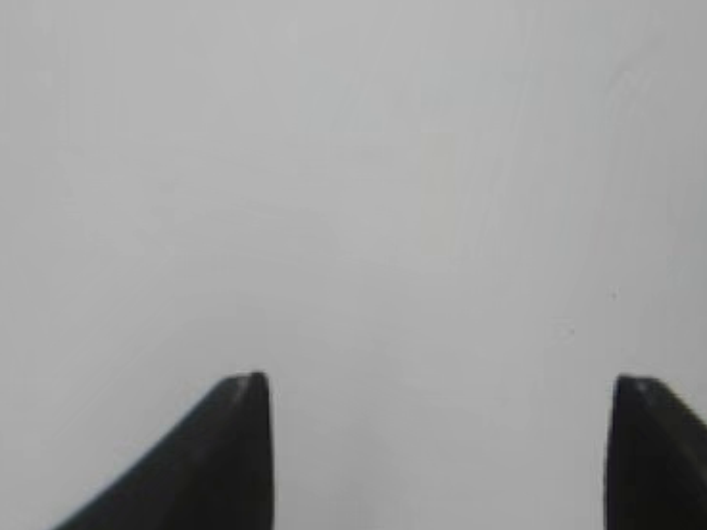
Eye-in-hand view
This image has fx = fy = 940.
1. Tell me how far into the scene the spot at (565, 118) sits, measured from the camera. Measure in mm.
About 465mm
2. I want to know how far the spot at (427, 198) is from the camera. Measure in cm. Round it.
About 43cm
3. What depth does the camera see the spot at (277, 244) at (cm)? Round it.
About 41cm
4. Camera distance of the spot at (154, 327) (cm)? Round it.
About 38cm
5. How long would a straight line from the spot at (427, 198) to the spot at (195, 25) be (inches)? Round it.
About 6in
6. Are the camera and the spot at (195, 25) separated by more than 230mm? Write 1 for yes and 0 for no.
1
